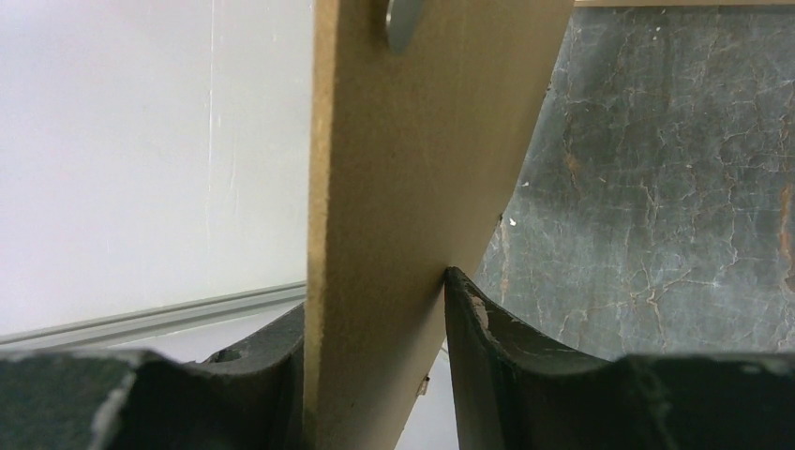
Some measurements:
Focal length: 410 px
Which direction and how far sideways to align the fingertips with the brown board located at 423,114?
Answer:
right: 0.006 meters
